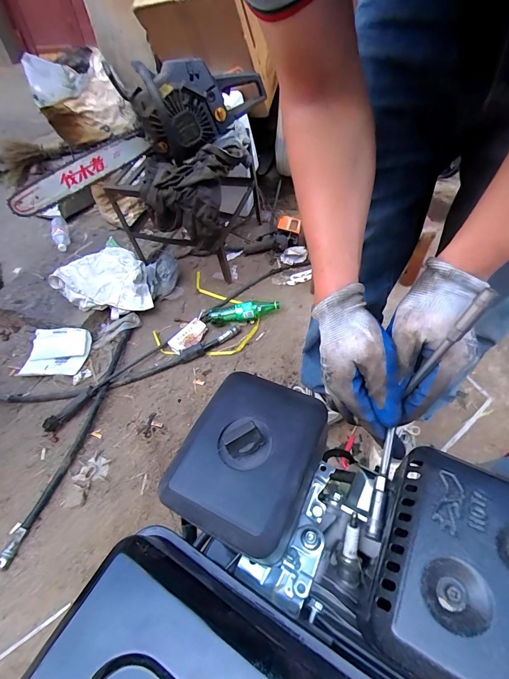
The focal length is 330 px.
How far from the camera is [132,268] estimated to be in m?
1.14

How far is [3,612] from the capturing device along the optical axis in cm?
71.3

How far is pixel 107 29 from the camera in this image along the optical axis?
1167mm

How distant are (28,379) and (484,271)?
4.306 feet

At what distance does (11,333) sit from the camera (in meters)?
1.30

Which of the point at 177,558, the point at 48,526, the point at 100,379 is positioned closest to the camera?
the point at 177,558

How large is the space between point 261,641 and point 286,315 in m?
0.94

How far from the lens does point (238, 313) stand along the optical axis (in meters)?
1.07

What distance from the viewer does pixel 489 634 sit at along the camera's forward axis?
6.73 inches

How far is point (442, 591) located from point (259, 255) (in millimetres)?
1161

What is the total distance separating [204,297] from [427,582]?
1.08 meters

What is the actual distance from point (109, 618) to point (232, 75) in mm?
1193

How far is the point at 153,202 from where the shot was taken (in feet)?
2.95

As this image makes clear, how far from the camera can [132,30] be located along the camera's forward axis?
3.694 ft

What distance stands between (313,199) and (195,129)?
776 mm

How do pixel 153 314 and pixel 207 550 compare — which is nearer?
pixel 207 550

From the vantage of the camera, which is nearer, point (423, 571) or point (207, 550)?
point (423, 571)

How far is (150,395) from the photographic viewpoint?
39.06 inches

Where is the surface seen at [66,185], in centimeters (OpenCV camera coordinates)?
(-57.9, -47.2, 100.3)

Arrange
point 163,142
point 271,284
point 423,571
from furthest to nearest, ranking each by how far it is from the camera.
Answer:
point 271,284, point 163,142, point 423,571

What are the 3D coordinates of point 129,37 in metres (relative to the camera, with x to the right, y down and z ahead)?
(-0.434, -1.047, 1.131)

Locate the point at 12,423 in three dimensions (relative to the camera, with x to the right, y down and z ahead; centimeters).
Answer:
(-77.4, 27.0, 104.4)

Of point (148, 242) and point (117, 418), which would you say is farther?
point (148, 242)
